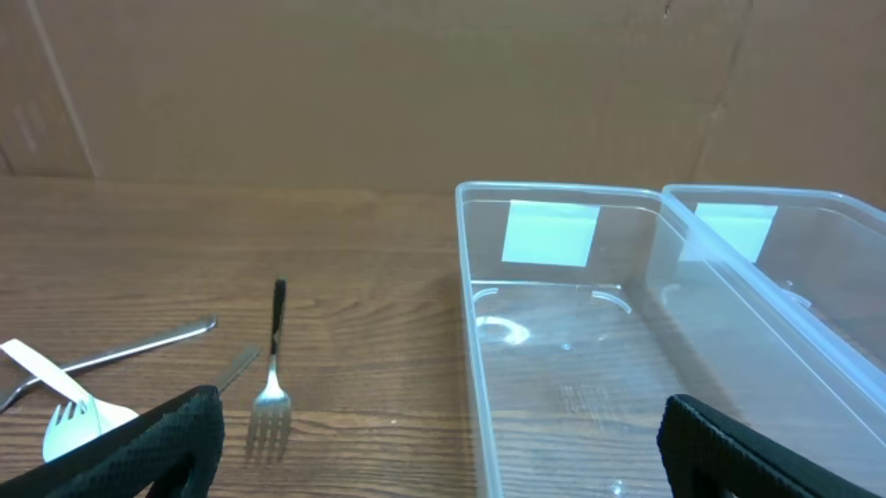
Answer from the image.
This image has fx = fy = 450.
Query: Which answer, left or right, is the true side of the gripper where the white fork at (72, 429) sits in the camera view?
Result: left
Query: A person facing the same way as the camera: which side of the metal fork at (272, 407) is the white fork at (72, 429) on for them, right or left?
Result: left
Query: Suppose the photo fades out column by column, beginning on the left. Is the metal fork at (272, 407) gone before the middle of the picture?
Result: yes
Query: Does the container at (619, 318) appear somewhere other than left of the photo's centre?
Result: yes
